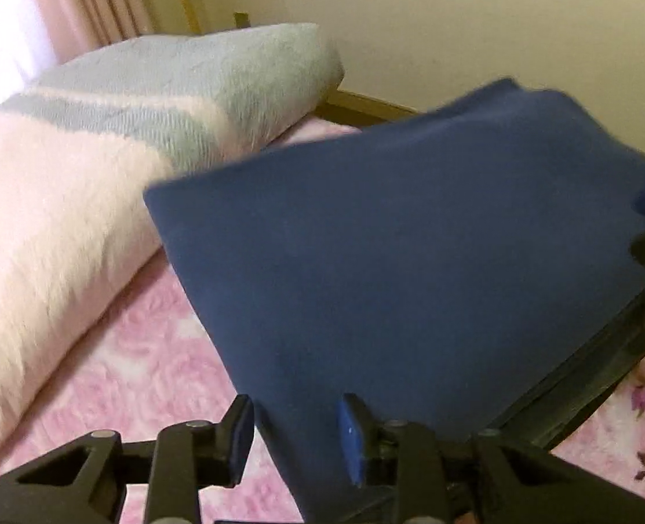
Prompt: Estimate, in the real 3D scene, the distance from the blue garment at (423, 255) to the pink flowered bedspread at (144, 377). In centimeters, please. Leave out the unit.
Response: 33.4

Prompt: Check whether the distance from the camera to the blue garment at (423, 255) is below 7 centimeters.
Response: no

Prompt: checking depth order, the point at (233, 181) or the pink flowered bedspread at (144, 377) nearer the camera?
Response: point at (233, 181)

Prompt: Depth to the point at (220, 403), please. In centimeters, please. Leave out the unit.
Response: 37.6

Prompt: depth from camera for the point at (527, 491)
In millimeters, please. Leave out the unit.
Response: 64

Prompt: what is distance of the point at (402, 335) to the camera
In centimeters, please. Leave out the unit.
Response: 16.2

